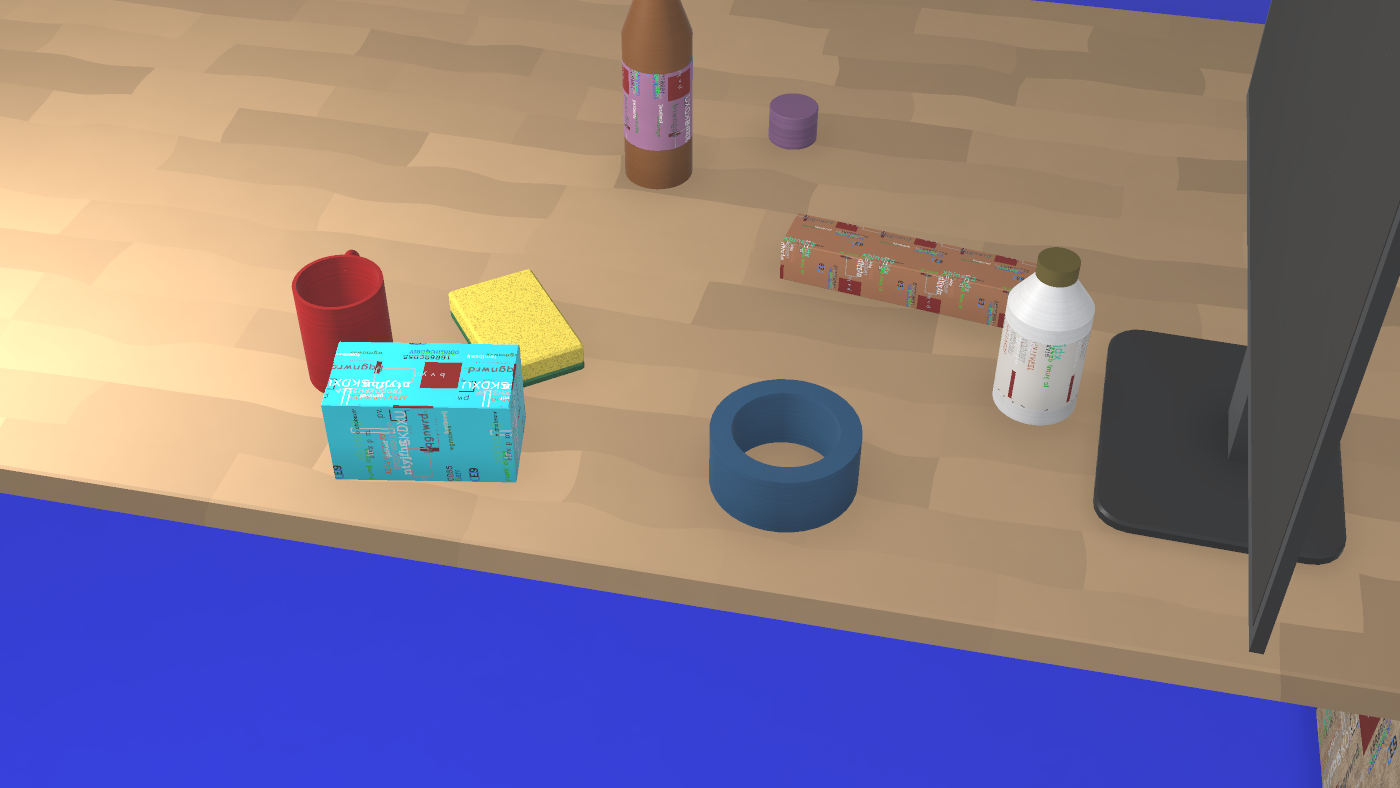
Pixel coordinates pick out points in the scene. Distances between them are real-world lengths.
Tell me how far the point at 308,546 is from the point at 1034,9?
1271mm

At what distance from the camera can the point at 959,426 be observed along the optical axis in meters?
1.221

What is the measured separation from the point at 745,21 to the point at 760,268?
0.414m

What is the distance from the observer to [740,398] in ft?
3.842

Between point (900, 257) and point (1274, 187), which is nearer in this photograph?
point (1274, 187)

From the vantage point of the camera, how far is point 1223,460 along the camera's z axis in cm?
118.1

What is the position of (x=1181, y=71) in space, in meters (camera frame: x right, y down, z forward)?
(0.469, -0.314, 1.606)

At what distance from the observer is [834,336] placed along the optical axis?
1299 mm

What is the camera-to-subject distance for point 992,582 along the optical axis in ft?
3.627

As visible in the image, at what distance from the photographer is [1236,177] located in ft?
4.819

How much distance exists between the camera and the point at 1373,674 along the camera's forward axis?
41.28 inches

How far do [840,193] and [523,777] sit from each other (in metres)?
0.958

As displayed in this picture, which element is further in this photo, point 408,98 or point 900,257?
point 408,98

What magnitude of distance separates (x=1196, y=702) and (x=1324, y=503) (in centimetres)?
107.4

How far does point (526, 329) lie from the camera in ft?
4.150

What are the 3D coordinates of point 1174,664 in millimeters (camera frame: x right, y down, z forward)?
(306, 175, 1065)

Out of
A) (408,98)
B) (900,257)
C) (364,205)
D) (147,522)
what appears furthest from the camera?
(147,522)
